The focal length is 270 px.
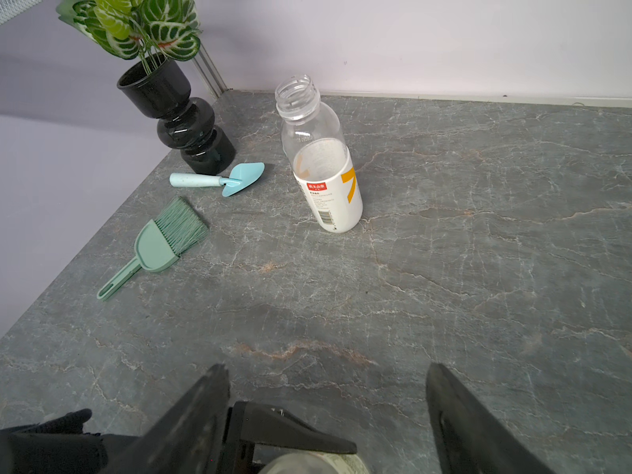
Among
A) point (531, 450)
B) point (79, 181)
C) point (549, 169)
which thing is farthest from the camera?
point (79, 181)

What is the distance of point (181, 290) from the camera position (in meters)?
0.404

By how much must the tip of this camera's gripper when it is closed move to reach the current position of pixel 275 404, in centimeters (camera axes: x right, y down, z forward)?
(-4.6, 11.5, 18.9)

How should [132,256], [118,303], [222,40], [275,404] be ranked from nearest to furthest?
[275,404], [118,303], [132,256], [222,40]

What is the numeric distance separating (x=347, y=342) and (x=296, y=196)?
22.7 cm

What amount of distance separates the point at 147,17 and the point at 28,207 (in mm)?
399

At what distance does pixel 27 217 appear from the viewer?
0.485 meters

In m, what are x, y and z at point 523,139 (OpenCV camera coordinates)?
(0.286, -0.125, 0.352)

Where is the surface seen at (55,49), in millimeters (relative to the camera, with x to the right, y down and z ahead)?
(-450, -301, 467)

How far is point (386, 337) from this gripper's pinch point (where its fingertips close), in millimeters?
207

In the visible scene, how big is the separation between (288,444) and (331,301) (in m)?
0.165

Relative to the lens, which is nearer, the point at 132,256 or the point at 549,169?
the point at 549,169

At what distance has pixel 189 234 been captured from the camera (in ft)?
1.465

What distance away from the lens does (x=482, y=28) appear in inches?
14.02

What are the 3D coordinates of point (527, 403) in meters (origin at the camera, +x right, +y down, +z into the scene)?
(0.179, 0.132, 0.222)

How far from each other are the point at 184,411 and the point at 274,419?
0.120 m

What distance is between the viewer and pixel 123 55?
340 millimetres

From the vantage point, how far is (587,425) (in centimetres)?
20.5

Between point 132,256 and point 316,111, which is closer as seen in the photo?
point 316,111

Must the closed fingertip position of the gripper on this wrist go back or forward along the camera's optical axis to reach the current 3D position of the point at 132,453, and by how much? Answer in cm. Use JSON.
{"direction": "back", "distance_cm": 3.5}

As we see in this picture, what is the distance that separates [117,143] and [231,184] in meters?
0.294

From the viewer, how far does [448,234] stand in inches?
12.54

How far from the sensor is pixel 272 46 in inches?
21.59

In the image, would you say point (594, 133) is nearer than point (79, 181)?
Yes

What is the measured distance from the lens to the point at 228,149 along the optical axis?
52.6 cm

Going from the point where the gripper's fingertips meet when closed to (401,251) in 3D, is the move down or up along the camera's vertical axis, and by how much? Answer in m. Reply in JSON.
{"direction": "up", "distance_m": 0.032}

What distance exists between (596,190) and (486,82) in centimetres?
21.6
